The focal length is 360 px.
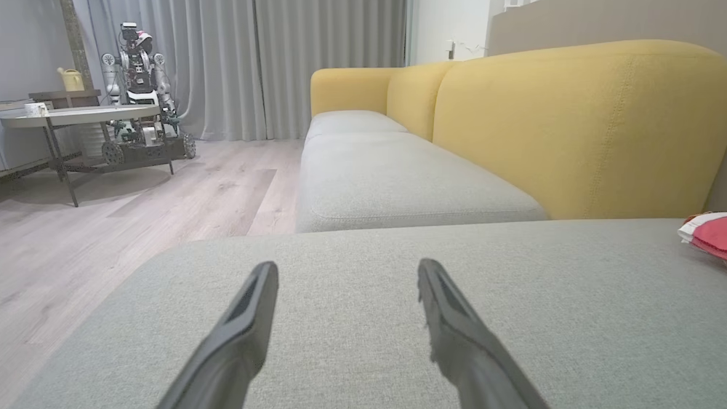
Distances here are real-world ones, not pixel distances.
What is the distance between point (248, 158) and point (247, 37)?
4.705 ft

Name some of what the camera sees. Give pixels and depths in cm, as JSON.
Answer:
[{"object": "low table", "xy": [76, 119], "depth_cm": 175.9}]

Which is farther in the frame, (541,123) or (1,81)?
(1,81)

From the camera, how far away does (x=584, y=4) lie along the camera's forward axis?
124.5 cm

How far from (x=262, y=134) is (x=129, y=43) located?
1.558 m

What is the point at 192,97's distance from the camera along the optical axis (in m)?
3.727

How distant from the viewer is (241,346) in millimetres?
72

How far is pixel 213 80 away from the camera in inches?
145.57

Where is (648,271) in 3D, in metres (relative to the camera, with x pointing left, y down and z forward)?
(-0.343, 0.080, 0.428)

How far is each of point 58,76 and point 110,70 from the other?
776 millimetres

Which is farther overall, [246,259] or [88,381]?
[246,259]

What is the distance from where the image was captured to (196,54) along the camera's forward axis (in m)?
3.615

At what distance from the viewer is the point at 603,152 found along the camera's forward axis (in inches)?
29.23

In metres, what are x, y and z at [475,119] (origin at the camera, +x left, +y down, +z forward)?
(-0.395, -0.296, 1.305)

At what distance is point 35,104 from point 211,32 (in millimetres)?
2209

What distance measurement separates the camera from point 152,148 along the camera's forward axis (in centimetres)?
265.9

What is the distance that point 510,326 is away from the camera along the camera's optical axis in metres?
0.332

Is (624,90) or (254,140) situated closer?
(624,90)
